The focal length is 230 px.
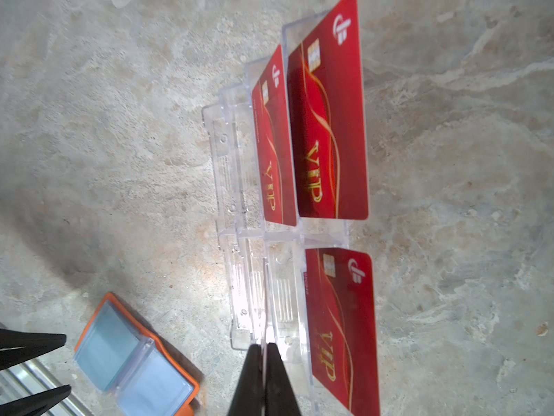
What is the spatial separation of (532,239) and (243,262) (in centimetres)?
23.4

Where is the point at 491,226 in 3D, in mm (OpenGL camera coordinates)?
(169, -15, -198)

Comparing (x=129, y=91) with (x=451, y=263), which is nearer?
(x=451, y=263)

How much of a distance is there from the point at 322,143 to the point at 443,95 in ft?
0.448

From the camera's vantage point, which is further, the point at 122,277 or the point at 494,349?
the point at 122,277

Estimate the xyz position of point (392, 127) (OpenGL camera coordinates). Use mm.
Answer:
(93, 60, -203)

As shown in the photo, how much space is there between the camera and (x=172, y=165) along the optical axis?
0.231 meters

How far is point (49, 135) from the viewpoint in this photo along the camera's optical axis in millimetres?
249

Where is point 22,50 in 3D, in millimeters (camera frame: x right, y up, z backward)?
(-281, 164, -246)

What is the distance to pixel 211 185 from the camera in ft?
0.746

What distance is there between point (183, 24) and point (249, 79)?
80 millimetres

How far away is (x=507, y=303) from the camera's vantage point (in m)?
0.200

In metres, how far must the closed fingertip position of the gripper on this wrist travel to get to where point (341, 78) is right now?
0.117

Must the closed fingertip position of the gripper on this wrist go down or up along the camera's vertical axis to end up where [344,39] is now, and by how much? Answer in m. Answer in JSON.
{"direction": "up", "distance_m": 0.122}

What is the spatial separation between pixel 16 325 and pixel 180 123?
345 mm

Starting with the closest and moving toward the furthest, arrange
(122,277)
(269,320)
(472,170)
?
(472,170) → (269,320) → (122,277)

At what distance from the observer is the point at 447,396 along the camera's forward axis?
0.691ft

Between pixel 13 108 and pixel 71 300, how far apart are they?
22.1 cm

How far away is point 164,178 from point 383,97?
211 millimetres

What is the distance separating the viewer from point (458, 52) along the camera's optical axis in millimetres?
195

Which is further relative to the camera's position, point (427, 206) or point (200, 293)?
point (200, 293)

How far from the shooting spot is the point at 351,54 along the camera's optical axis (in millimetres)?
103

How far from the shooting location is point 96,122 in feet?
0.787

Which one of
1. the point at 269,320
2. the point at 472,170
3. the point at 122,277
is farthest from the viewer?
the point at 122,277

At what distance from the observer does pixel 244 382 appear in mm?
65

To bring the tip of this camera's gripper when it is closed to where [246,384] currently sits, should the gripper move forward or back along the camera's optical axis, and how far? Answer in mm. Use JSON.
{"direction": "back", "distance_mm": 26}

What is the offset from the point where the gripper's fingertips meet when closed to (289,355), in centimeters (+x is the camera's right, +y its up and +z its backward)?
(2.1, -8.2, -13.8)
